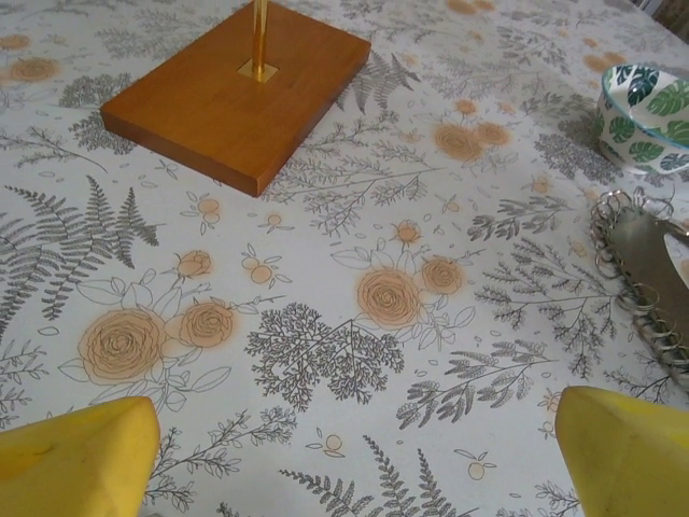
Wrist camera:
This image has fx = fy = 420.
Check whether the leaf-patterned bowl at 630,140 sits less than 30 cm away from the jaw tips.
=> No.
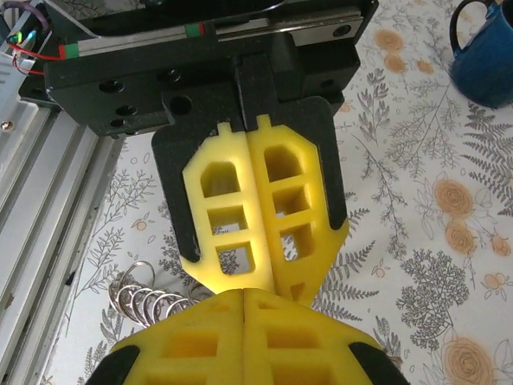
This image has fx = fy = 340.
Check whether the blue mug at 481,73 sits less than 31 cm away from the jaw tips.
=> No.
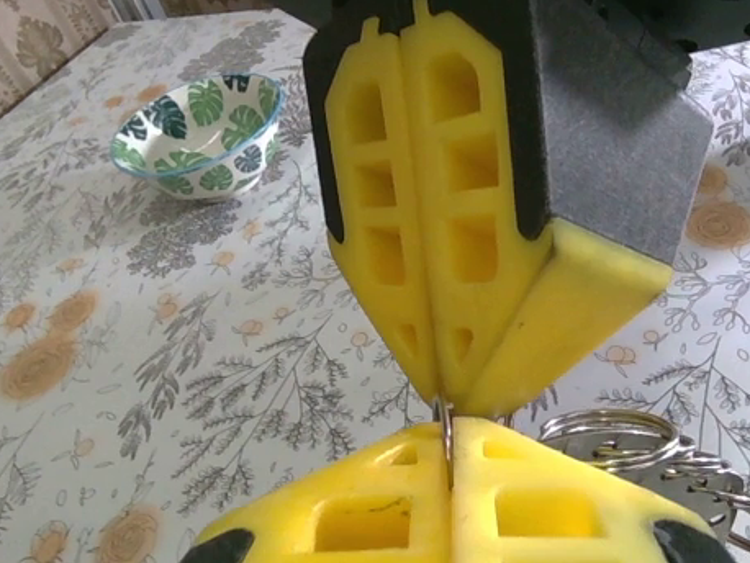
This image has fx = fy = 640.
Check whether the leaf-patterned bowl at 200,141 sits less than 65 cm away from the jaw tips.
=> Yes.
